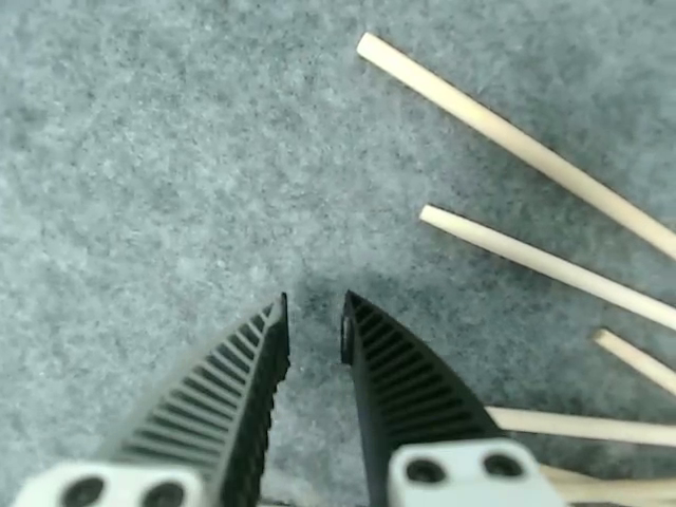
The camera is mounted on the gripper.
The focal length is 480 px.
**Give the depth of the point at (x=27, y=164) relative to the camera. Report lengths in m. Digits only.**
0.116

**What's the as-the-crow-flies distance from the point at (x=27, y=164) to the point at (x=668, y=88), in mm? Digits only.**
158

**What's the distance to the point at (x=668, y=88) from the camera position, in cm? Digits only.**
11.9

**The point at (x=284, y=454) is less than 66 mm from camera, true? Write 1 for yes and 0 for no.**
0

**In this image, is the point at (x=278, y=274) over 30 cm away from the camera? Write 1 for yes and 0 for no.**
0

